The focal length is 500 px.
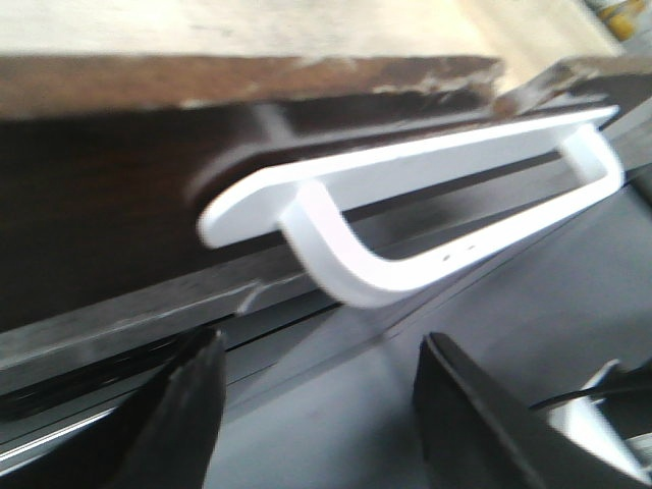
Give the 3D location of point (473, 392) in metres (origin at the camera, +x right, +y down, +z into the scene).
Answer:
(0.025, 0.029, 0.087)

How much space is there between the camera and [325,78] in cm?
9.1

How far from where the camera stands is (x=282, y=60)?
0.282 feet

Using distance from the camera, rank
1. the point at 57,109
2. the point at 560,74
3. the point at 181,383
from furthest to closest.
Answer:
the point at 560,74 > the point at 181,383 > the point at 57,109

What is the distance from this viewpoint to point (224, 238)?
4.56 inches

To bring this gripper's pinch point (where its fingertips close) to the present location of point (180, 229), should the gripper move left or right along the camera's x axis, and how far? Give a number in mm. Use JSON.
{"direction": "left", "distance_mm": 31}

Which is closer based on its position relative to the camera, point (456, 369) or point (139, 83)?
point (139, 83)

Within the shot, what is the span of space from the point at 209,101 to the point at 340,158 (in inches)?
1.71

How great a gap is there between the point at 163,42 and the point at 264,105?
0.384ft

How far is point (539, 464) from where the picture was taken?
6.8cm

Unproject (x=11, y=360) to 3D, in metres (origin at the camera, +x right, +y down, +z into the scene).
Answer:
(-0.128, 0.055, 0.207)

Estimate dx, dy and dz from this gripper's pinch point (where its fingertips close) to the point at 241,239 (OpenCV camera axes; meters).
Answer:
(-0.020, -0.029, 0.006)

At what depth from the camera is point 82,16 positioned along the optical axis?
0.545ft

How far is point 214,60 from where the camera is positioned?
0.077m

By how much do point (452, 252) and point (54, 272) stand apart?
91 millimetres

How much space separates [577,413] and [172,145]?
1.243 feet

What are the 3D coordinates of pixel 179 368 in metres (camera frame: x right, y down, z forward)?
(-0.026, 0.026, 0.090)

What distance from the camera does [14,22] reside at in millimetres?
152

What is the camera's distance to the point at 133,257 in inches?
4.33

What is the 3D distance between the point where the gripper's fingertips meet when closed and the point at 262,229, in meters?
0.036

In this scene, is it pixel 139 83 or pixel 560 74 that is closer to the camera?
pixel 139 83

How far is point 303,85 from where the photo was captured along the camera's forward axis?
0.087m

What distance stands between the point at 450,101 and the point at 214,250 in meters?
0.070

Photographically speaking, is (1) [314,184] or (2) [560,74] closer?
(1) [314,184]

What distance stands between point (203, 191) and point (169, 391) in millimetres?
37

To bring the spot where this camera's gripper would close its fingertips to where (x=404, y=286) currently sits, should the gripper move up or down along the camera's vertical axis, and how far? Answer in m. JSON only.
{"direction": "up", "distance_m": 0.019}

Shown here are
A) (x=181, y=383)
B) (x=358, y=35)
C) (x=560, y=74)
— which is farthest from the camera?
(x=358, y=35)
